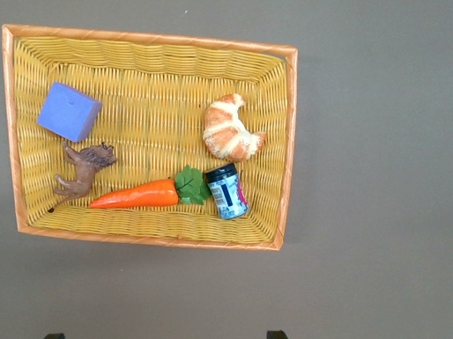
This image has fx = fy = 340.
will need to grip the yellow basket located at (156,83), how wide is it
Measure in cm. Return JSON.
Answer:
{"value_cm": 39.5}
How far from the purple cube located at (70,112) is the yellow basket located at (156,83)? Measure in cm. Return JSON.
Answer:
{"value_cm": 13.8}
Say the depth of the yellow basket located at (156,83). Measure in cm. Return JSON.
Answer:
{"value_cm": 51.7}
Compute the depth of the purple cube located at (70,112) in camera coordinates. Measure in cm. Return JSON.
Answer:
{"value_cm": 46.5}
